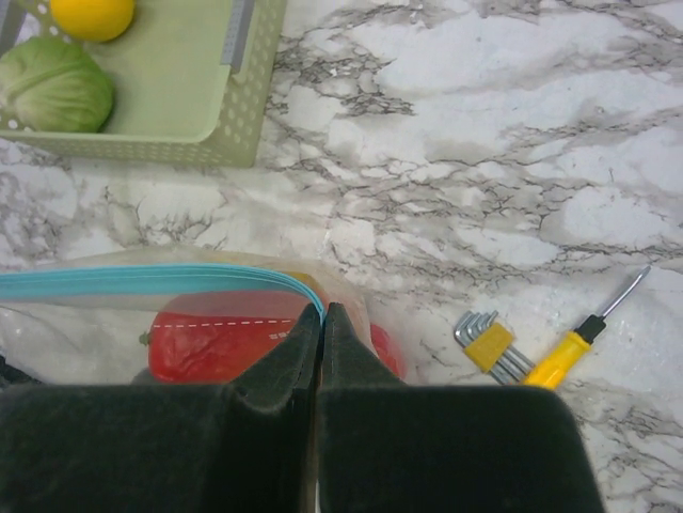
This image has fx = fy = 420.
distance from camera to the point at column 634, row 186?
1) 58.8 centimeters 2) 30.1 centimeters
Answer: 2
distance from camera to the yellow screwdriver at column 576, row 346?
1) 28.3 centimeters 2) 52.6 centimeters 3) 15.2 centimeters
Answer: 1
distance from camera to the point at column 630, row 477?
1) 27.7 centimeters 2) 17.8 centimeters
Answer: 1
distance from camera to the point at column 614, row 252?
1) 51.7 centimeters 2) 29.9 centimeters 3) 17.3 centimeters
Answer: 2
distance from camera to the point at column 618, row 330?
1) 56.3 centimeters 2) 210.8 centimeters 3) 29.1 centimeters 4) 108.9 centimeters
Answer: 3
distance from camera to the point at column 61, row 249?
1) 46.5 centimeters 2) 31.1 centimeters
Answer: 1
